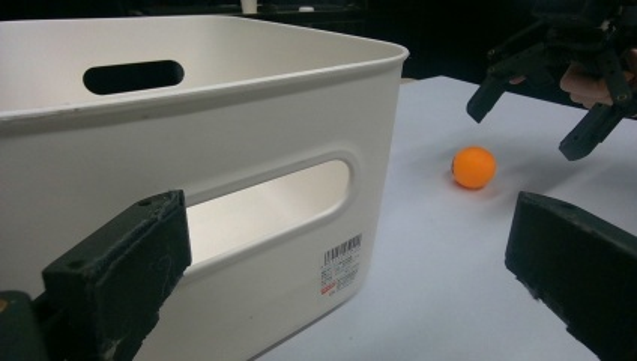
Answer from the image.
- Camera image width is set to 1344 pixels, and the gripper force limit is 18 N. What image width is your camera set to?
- My camera image width is set to 1344 pixels.
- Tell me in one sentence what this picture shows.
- It shows a white plastic bin and an orange ball on a light surface, with a second dark gripper above the ball.
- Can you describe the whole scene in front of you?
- A white plastic container with oval handle holes stands on the left of a pale surface, with a barcode sticker near its lower corner. A small orange ball rests on the surface to the right, beneath another dark gripper. The dark jaws of my own gripper show at the left and right of the view, and the background is dark.
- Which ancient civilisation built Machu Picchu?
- The Inca
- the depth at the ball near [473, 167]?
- That's 12.2 inches.
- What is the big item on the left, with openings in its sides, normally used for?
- It is normally used for storing and carrying things.
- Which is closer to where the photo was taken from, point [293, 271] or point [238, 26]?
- Closer: point [293, 271]
